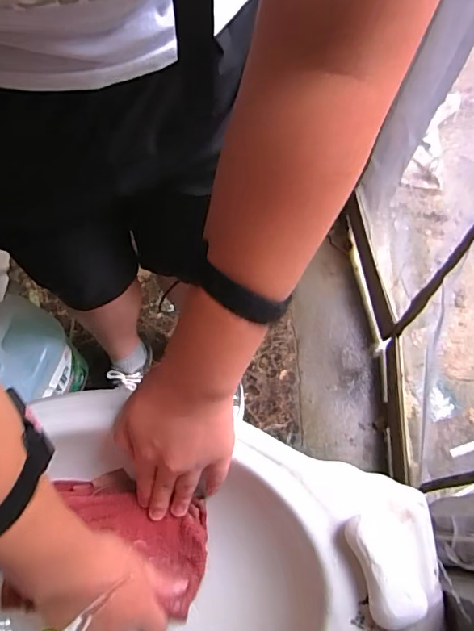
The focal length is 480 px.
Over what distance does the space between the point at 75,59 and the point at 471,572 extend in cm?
65.1

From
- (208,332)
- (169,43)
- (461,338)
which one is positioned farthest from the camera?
(461,338)

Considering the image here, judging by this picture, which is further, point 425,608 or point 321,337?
point 321,337

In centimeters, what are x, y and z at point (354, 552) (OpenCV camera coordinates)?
(10.2, 20.7, 41.0)

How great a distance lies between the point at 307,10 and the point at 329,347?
1043 millimetres

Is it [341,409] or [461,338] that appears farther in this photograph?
[461,338]

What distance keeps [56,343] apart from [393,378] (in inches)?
30.92

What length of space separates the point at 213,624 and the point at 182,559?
6.8 centimetres

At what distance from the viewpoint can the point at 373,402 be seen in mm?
1194

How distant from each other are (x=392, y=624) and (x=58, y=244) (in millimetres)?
562

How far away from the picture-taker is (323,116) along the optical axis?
274 mm

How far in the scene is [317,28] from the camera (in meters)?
0.255

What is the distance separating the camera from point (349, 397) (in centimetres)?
119.7

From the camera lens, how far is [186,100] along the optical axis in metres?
0.467

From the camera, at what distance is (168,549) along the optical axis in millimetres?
493

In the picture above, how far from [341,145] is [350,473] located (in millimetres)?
306

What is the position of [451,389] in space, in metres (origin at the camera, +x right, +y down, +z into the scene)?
(0.565, 0.196, 1.268)

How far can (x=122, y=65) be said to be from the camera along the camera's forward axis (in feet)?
1.387

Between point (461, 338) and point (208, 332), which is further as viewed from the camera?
point (461, 338)

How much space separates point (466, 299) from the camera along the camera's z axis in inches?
54.97

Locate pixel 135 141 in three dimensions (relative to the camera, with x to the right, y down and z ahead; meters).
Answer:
(-0.106, -0.180, 0.502)

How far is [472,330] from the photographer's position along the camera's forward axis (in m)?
1.373

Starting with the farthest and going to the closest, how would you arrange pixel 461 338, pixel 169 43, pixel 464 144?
pixel 464 144, pixel 461 338, pixel 169 43
